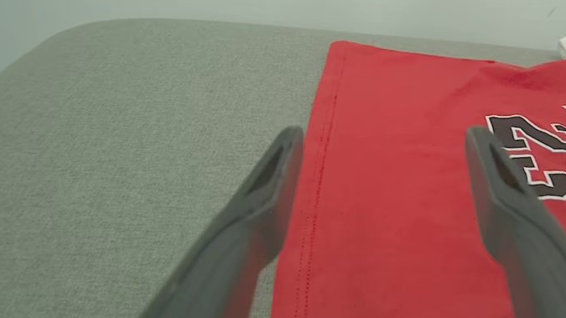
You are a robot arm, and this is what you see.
Measured from the camera, the spot at pixel (452, 122) is 30.7 cm away.
Relative to the camera, the spot at pixel (277, 59) sits at a depth of 41.0 cm.
The spot at pixel (560, 115) appears at a camera distance of 31.1 cm.
The camera depth at the spot at pixel (30, 66) is 43.3 cm.
